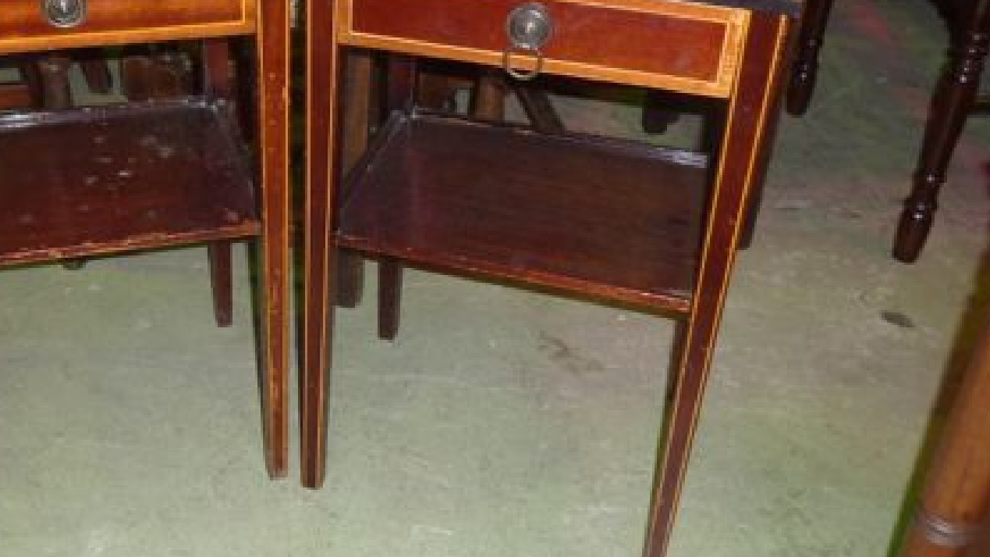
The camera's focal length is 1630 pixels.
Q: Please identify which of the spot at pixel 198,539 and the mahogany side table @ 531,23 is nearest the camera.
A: The mahogany side table @ 531,23, it seems.
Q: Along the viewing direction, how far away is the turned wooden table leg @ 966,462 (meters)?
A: It's about 1.304 meters away.
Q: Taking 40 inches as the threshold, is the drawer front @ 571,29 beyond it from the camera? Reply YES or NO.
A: YES.
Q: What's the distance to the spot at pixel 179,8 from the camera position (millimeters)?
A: The spot at pixel 179,8 sits about 1500 millimeters away.
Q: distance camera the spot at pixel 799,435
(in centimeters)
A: Somewhere near 192.7 centimeters.
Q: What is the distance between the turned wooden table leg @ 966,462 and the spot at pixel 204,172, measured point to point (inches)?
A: About 31.3 inches, straight-line.
